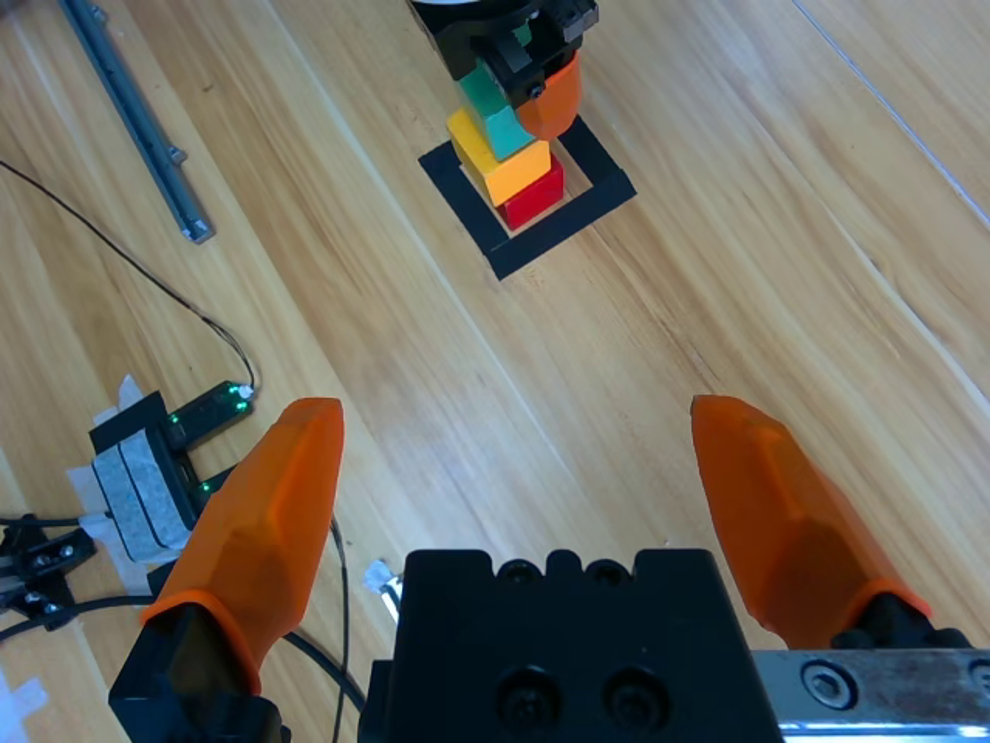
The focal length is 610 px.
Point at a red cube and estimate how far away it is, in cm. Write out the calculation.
Pixel: (537, 198)
Opposite edges: (508, 226), (564, 169)
Apparent size = sqrt((564 - 508)^2 + (226 - 169)^2) = 80 px
Real size: about 4.8 cm
Distance from the camera = focal length * real size / apparent size = 610 * 4.8 / 80 = 36.6 cm
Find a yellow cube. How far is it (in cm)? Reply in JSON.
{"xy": [497, 167], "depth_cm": 31.5}
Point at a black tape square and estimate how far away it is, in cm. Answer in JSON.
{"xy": [466, 214], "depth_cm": 39.0}
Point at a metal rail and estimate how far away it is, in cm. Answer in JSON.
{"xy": [139, 130], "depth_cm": 41.2}
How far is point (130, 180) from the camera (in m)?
0.42
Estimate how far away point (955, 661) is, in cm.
7.7
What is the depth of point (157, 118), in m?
0.43
